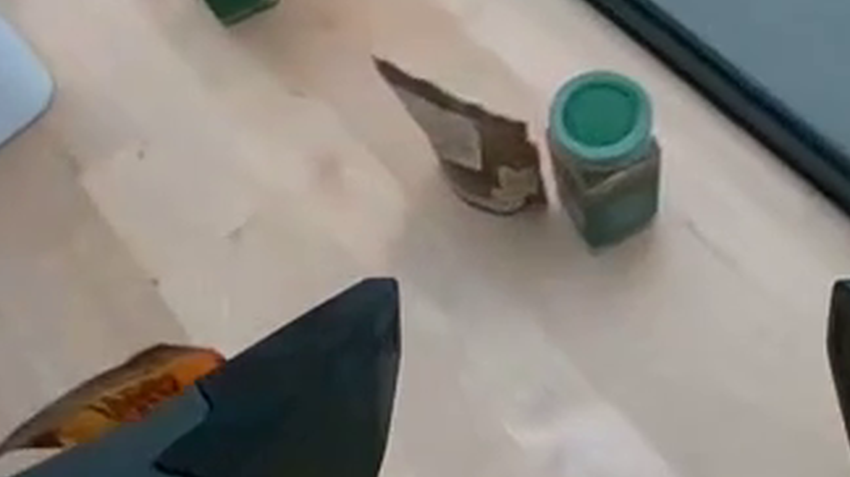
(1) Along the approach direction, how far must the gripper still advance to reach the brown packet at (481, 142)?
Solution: Around 28.3 cm.
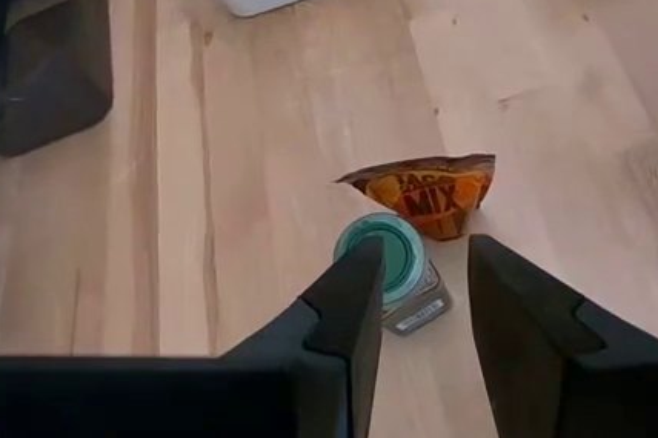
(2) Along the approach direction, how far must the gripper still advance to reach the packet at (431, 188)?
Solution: Around 17.4 cm.
